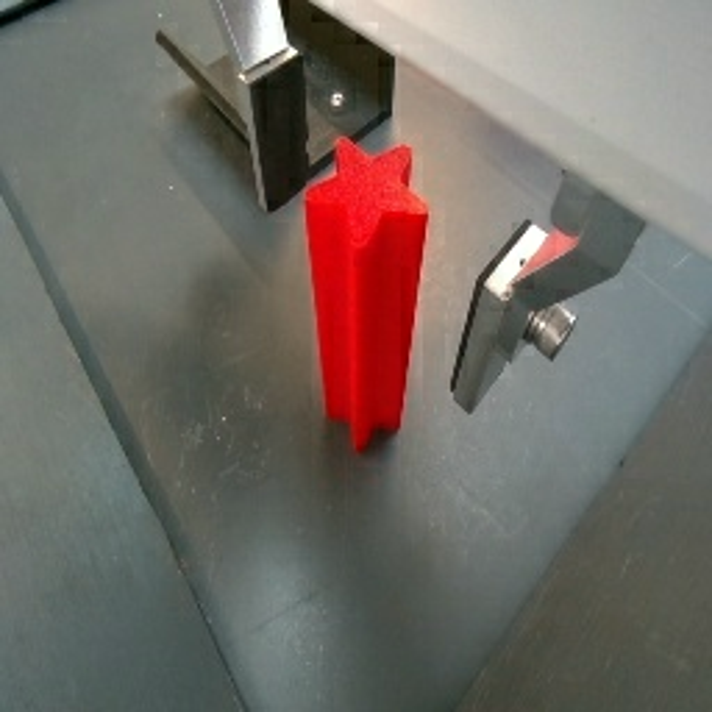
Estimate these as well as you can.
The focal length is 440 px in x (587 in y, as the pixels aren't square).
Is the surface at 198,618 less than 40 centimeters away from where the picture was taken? Yes
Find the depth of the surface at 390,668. 16 centimeters
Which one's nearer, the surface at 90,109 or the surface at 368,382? The surface at 368,382
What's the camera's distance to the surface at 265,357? 22 centimeters
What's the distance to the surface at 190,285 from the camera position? 24 centimeters
